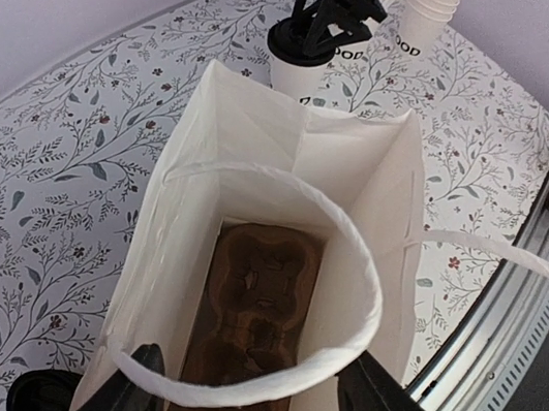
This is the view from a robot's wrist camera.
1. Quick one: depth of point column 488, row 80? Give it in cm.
About 59.8 centimetres.
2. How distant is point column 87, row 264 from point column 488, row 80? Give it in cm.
About 76.8 centimetres.
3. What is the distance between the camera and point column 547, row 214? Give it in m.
About 0.477 metres.
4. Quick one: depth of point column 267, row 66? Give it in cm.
About 53.4 centimetres.
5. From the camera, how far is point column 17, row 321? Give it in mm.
About 331 millimetres.
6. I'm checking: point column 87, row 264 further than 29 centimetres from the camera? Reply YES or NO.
YES.
